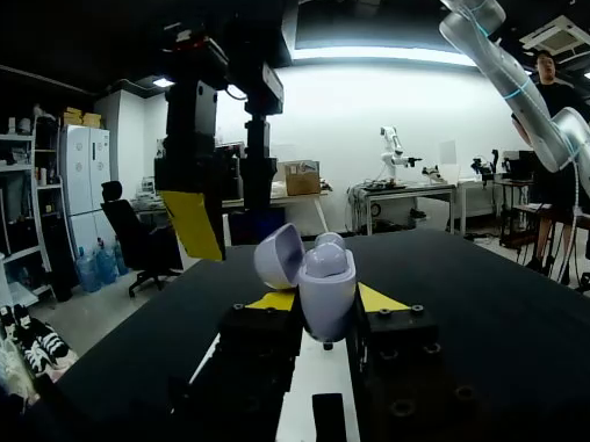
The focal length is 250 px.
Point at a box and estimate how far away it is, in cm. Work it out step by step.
Position in the image: (300, 173)
Edges: (300, 161), (303, 194)
Size in the image = sqrt((303 - 300)^2 + (194 - 161)^2) = 33 px
Real size: about 33.2 cm
Distance = focal length * real size / size in the image = 250 * 33.2 / 33 = 251.5 cm
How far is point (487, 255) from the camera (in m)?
0.436
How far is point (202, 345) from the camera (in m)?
0.233
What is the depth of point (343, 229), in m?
3.135
